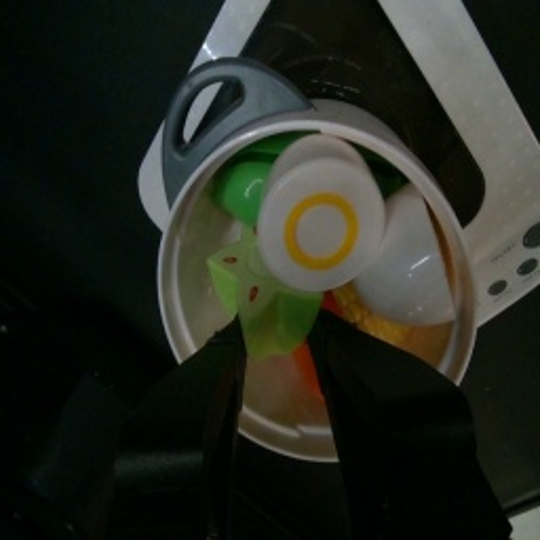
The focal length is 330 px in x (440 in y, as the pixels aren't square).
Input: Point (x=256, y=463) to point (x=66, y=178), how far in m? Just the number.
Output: 0.248
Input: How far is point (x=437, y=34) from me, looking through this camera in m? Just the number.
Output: 0.143
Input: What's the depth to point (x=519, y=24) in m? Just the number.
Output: 0.145
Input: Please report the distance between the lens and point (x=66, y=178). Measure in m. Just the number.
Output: 0.240
